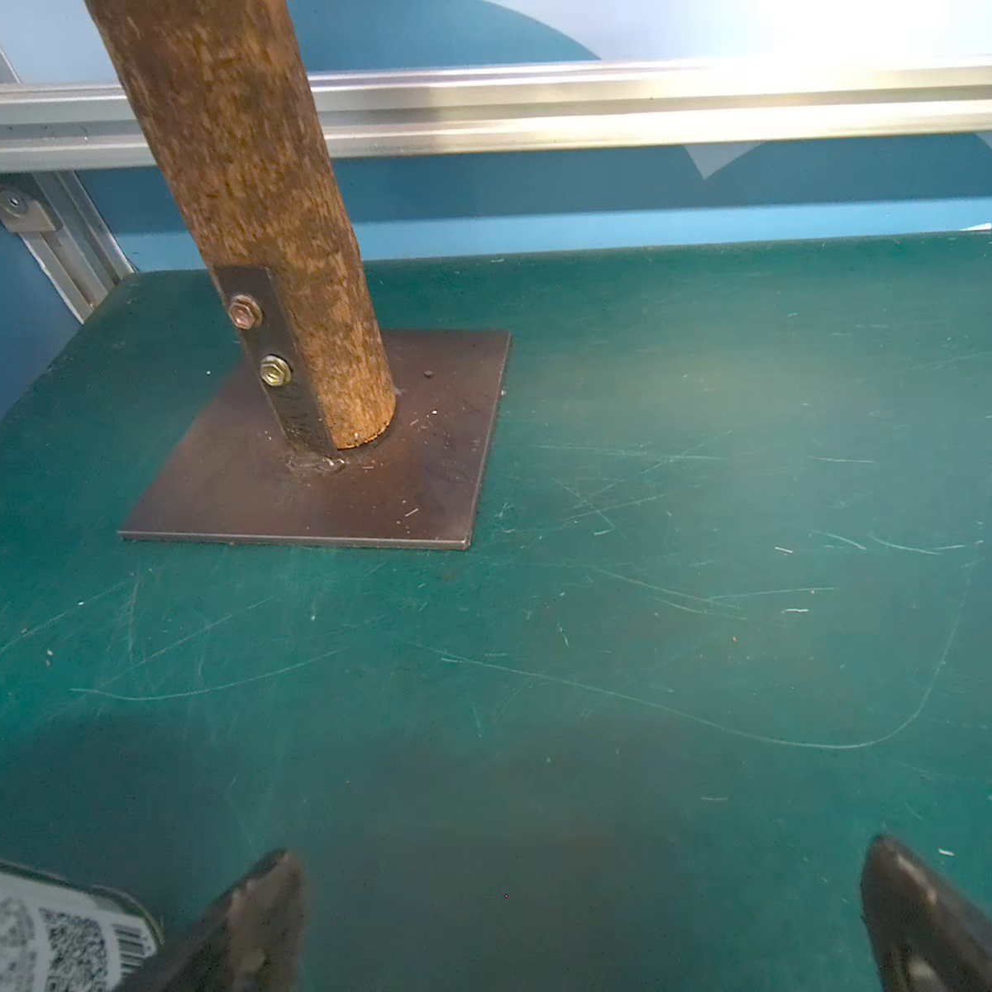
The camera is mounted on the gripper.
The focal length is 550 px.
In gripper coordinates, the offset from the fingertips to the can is 108 millimeters left, 24 millimeters down and 2 millimeters forward.
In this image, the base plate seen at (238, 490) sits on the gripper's left.
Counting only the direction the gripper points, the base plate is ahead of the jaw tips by 155 millimeters.
